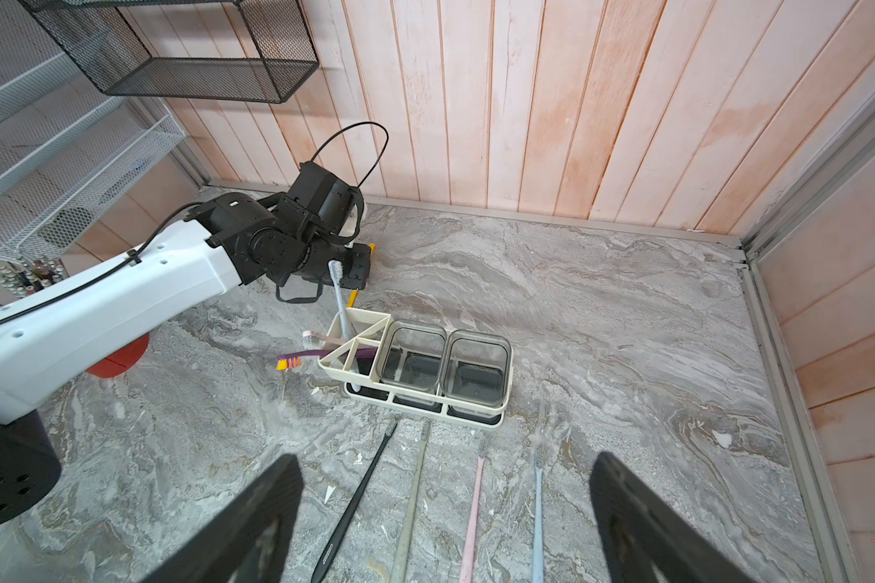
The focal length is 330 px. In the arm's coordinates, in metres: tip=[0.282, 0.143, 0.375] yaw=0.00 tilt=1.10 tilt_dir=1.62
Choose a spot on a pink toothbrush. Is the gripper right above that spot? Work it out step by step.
Pink toothbrush: pixel (474, 508)
Going straight down, the gripper lands at: (479, 526)
Error right in the picture ≈ -0.005 m
Error up in the picture ≈ 0.016 m
Picture right, in the arm's axes = (cos(yaw), sin(yaw)) = (cos(0.00), sin(0.00)) = (1.000, 0.000)
Picture up, in the arm's axes = (-sin(yaw), cos(yaw)) = (0.000, 1.000)
Move = error right × picture right + error up × picture up = -0.005 × (1.000, 0.000) + 0.016 × (0.000, 1.000) = (-0.005, 0.016) m
Goal = tip + move = (0.282, 0.143) + (-0.005, 0.016) = (0.277, 0.159) m
Distance to move = √((-0.005)² + 0.016²) = 0.017 m
Lined up (within 0.02 m)? 0.017 < 0.02, so yes
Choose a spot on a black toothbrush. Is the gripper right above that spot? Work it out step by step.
Black toothbrush: pixel (332, 547)
Going straight down, the gripper lands at: (479, 526)
Error right in the picture ≈ -0.174 m
Error up in the picture ≈ -0.021 m
Picture right, in the arm's axes = (cos(yaw), sin(yaw)) = (cos(0.00), sin(0.00)) = (1.000, 0.000)
Picture up, in the arm's axes = (-sin(yaw), cos(yaw)) = (0.000, 1.000)
Move = error right × picture right + error up × picture up = -0.174 × (1.000, 0.000) + (-0.021) × (0.000, 1.000) = (-0.174, -0.021) m
Goal = tip + move = (0.282, 0.143) + (-0.174, -0.021) = (0.108, 0.122) m
Distance to move = √((-0.174)² + (-0.021)²) = 0.175 m
Lined up (within 0.02 m)? 0.175 ≥ 0.02, so no
